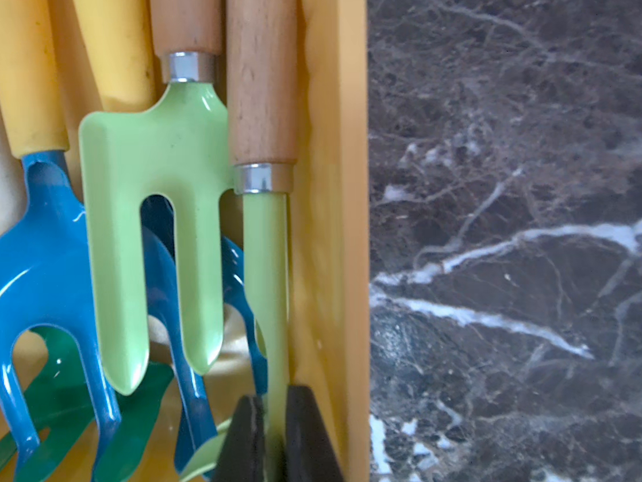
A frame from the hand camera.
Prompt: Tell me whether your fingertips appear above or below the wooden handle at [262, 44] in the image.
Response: below

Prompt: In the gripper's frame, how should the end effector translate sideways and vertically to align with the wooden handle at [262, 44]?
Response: 0.6 centimetres to the left, 7.5 centimetres up

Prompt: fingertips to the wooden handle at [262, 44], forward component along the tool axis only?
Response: 5.2 centimetres

